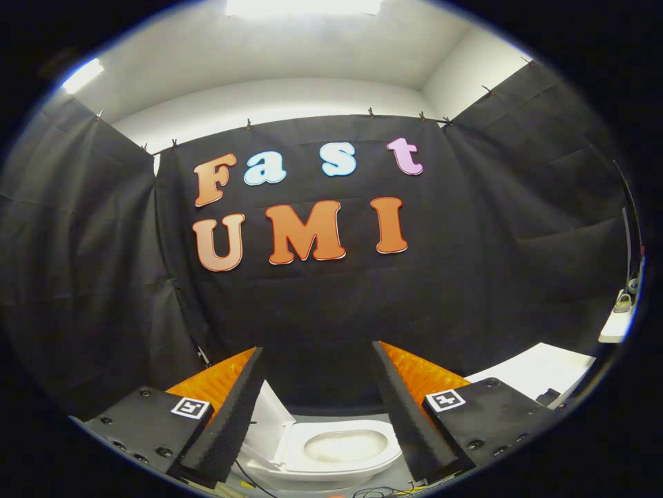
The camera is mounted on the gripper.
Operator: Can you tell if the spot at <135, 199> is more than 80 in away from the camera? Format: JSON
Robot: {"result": false}
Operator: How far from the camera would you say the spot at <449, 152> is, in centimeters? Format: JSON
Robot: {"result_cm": 139.3}
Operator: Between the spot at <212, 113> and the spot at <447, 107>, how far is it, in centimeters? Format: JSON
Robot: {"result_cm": 227.6}
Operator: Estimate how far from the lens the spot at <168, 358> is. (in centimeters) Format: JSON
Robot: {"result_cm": 85.8}
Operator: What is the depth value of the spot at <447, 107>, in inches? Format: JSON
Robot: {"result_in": 65.2}
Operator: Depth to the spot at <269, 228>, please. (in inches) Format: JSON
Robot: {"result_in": 46.0}
